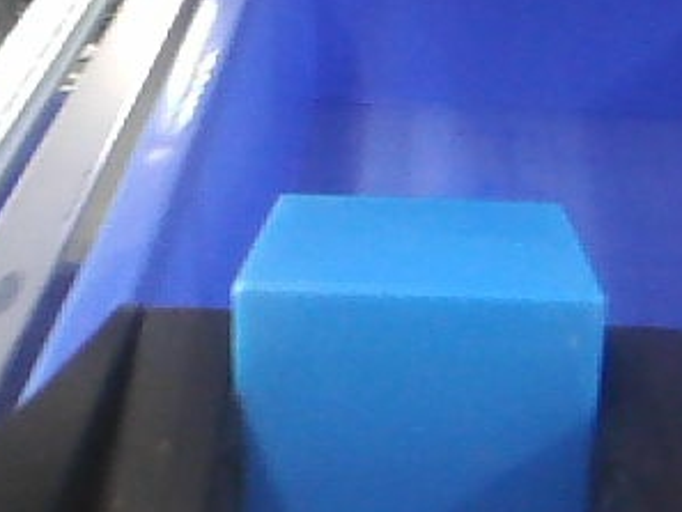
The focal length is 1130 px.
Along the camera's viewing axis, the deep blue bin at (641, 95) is 0.678m out.
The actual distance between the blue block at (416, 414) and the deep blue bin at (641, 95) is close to 0.608m.
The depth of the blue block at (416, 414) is 0.107m.
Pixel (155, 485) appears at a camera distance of 0.092m.
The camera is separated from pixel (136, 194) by 0.348m.
